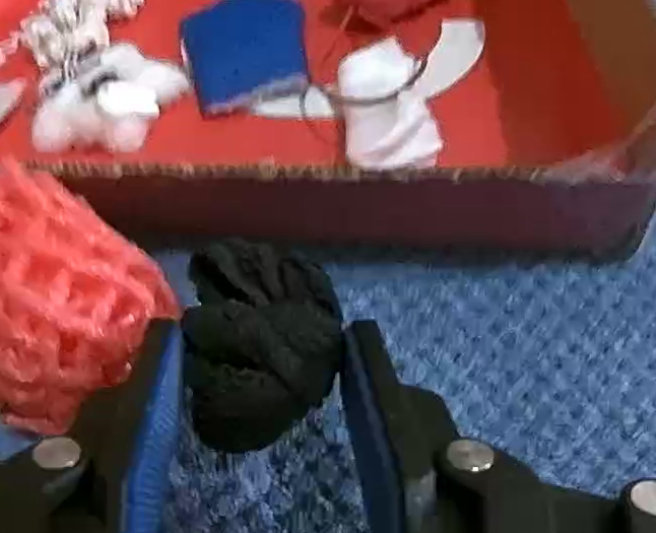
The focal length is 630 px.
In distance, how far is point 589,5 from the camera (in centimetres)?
18.5

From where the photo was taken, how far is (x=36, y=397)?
0.124 metres

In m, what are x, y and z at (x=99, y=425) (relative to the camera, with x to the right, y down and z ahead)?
(-0.033, 0.024, 0.085)

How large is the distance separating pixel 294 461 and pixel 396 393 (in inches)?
2.34

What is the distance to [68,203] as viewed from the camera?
134 millimetres

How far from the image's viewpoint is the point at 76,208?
13.4cm

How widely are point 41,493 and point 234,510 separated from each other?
2.99 inches

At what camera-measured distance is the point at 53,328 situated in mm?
119

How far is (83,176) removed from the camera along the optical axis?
0.153 m

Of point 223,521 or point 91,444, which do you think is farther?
point 223,521

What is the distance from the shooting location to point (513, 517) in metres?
0.069

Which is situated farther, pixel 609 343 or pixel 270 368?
pixel 609 343

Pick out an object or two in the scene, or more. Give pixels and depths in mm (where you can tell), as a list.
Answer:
- blue knit [249, 56]: 232 mm
- red foam net [46, 289]
- black yarn ball [259, 350]: 112 mm

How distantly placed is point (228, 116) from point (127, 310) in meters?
0.118

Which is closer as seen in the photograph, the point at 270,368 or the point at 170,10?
the point at 270,368

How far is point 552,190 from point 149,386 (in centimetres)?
10.2

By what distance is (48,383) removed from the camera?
0.122 m

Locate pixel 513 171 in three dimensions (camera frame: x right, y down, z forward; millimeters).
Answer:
(43, -21, 139)
